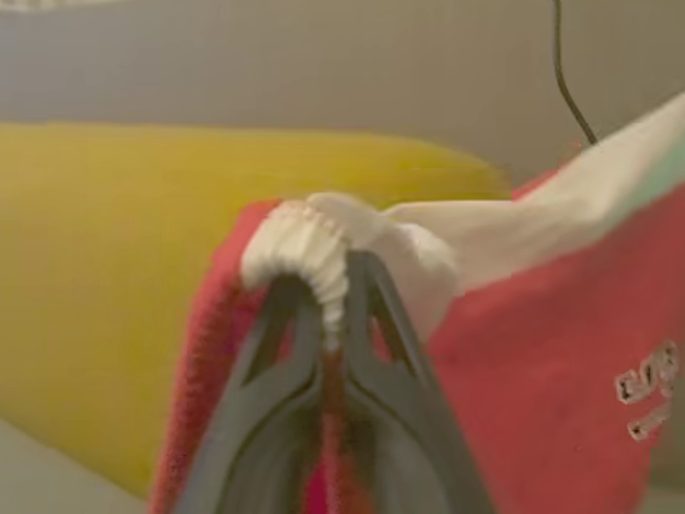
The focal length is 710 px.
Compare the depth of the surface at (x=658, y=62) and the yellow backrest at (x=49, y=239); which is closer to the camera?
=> the surface at (x=658, y=62)
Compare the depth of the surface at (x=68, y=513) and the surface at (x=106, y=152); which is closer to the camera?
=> the surface at (x=68, y=513)
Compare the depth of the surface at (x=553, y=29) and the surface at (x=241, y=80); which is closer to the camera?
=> the surface at (x=553, y=29)
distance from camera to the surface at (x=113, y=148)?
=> 79.8 centimeters
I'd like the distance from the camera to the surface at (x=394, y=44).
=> 83.7 centimeters
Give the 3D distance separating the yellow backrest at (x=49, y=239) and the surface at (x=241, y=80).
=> 36.7 centimeters
